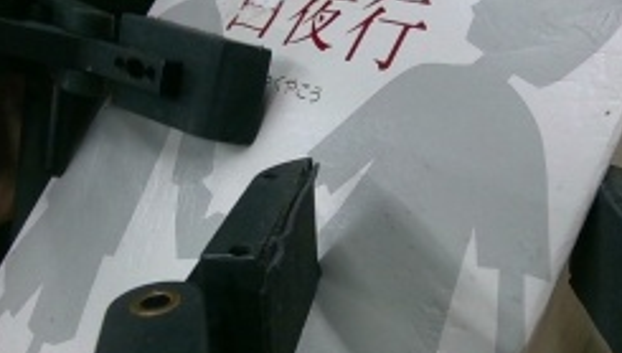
i need the depth for the surface at (407, 105)
No need to be exact.
10 centimetres
i need the depth for the surface at (6, 100)
No need to be exact.
23 centimetres
i need the depth for the surface at (542, 285)
No need to be exact.
7 centimetres
i need the depth for the surface at (34, 179)
No need to be exact.
21 centimetres
i need the depth for the surface at (575, 293)
No need to be exact.
9 centimetres
